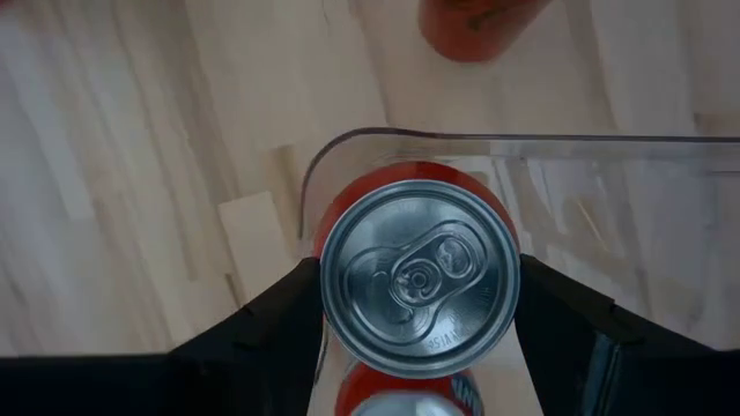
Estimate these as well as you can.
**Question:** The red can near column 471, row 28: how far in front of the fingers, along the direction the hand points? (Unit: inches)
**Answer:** 4.0 inches

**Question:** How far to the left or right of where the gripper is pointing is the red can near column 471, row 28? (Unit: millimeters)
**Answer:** 37 millimeters to the right

